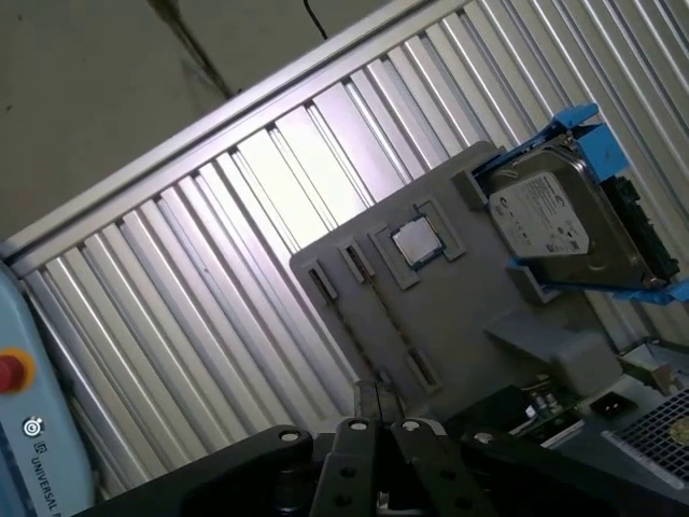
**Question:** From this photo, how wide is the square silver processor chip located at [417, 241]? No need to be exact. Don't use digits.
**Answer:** Three centimetres.

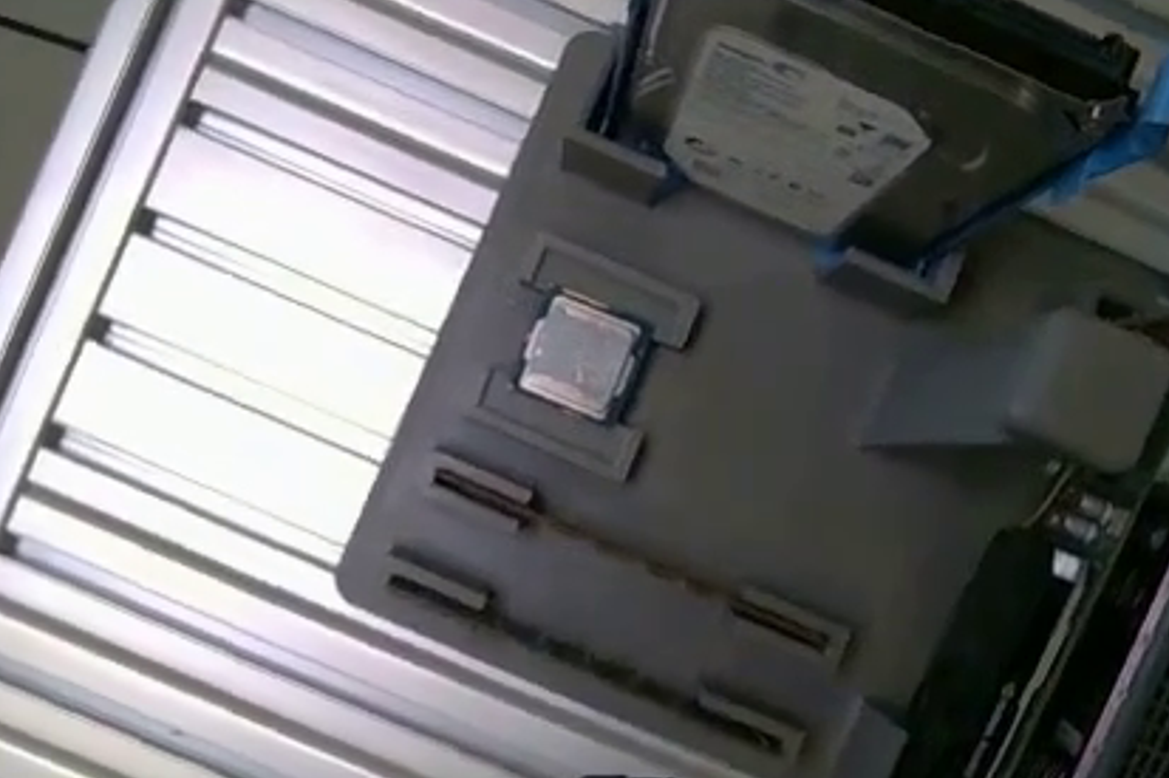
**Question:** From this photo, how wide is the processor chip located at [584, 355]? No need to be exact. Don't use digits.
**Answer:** Three centimetres.

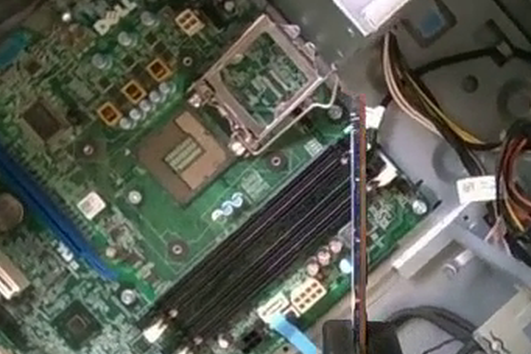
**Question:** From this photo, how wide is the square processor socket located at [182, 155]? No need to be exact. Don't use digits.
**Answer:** Four centimetres.

